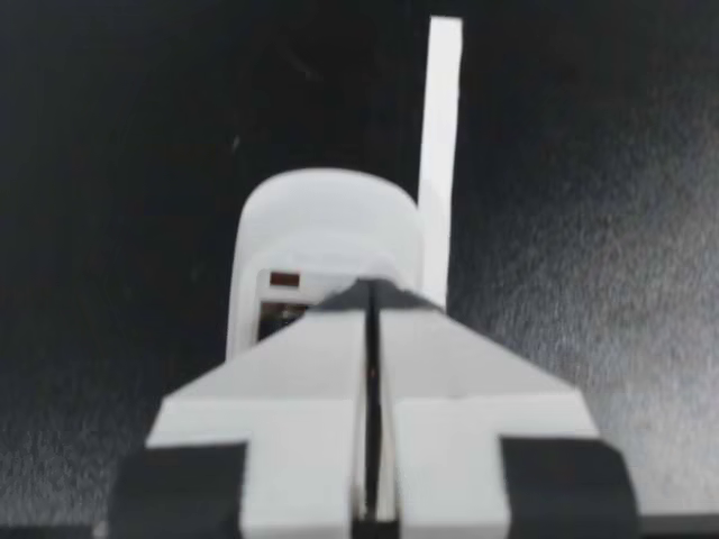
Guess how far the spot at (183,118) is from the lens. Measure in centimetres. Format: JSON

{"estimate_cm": 18.8}

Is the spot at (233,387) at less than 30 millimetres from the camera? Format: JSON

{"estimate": false}

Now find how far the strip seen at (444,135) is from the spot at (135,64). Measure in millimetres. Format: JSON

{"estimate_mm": 83}

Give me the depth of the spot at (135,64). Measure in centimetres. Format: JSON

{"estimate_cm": 18.9}

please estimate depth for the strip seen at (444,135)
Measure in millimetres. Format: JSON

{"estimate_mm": 189}

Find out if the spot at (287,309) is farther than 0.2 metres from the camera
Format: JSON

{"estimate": false}

